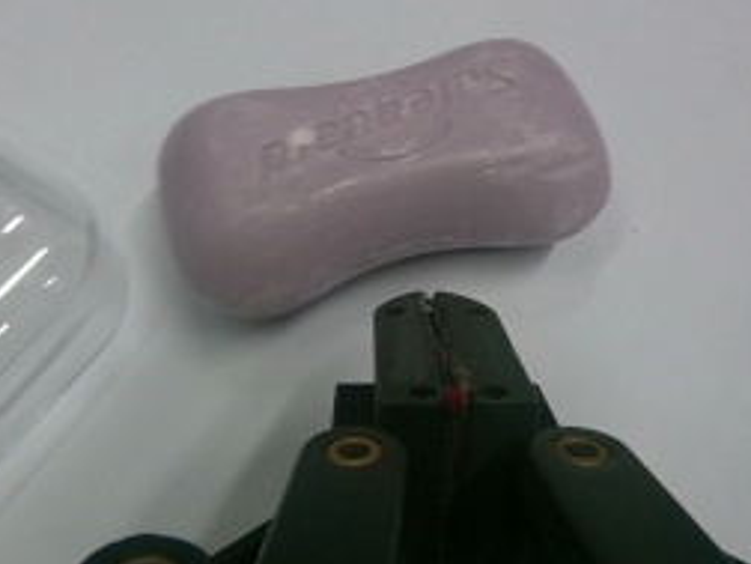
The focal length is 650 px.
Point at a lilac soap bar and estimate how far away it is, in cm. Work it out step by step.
Location: (329, 180)
Edge pixels: (167, 226), (592, 117)
Apparent size = sqrt((592 - 167)**2 + (226 - 117)**2) = 439 px
Real size ~ 8.6 cm
Distance = focal length * real size / apparent size = 650 * 8.6 / 439 = 12.7 cm
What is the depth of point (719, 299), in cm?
14.3
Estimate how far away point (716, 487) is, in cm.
12.5
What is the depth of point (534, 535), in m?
0.073
